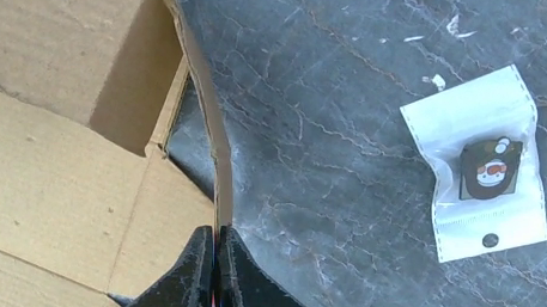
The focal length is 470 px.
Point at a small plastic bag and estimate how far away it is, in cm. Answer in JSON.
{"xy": [485, 115], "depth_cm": 20.4}
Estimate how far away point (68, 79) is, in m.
0.13
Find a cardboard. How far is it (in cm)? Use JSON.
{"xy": [17, 57], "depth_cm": 12.7}
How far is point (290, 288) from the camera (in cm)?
24.4
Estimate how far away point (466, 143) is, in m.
0.20
